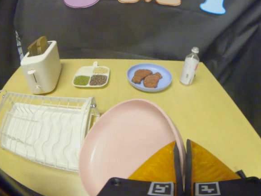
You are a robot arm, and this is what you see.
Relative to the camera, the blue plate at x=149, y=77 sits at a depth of 664 mm.
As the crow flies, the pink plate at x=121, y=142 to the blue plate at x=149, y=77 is 474 mm.
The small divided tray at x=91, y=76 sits 681 mm from the camera.
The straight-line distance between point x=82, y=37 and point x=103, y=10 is 237 mm.
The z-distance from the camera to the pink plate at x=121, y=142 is 241 mm.
